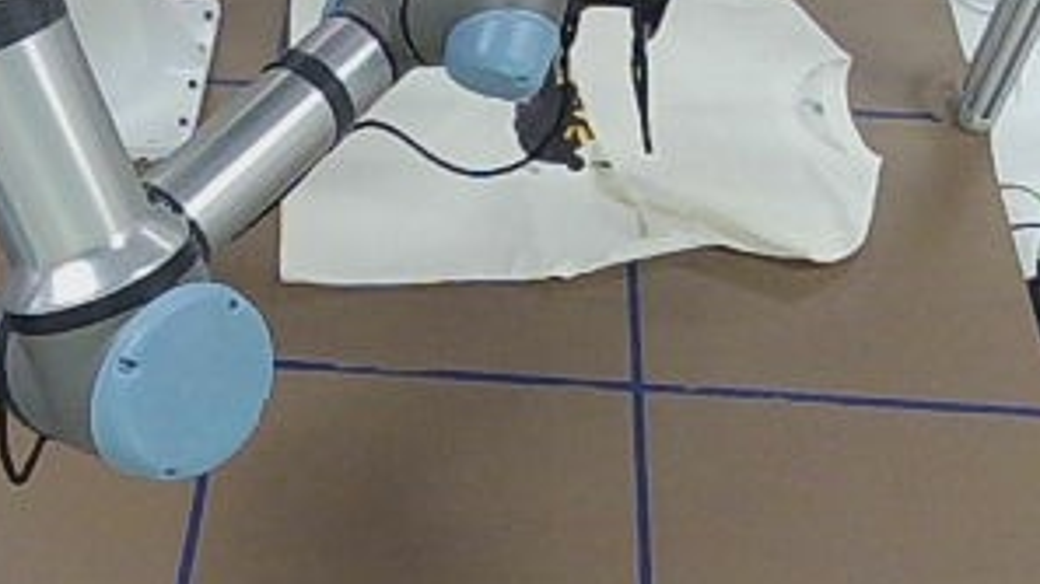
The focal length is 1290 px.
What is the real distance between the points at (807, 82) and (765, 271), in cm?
30.1
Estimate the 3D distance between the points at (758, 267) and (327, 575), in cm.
55.7
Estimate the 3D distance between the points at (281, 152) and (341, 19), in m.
0.129
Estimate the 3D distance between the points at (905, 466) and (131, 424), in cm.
78.1
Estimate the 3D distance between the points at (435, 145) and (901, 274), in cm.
50.6
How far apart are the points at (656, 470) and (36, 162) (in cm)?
68.7
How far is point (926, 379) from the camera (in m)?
1.248
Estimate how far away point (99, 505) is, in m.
1.158
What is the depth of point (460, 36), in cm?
92.4
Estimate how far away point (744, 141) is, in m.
1.413
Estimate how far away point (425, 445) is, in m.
1.195
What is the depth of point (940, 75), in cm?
148.3
